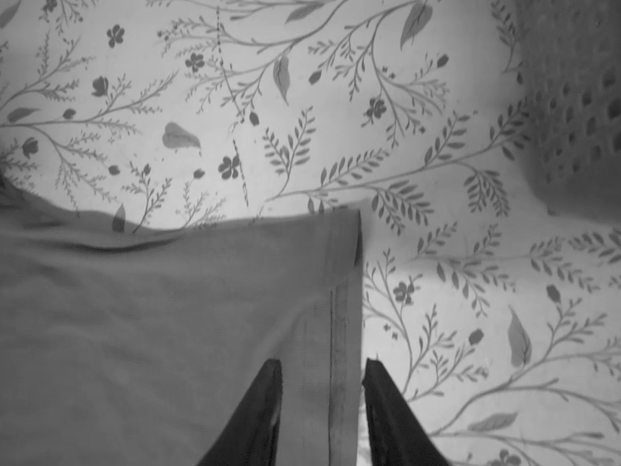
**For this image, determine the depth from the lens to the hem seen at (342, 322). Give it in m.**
0.168

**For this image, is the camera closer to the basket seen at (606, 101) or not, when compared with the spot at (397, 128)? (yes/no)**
Yes

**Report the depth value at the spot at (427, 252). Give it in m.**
0.160

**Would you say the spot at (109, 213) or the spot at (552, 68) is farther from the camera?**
spot at (109, 213)

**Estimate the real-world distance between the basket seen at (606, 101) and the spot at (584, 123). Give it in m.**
0.015

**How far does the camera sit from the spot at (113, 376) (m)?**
0.195

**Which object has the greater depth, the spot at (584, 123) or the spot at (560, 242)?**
spot at (560, 242)

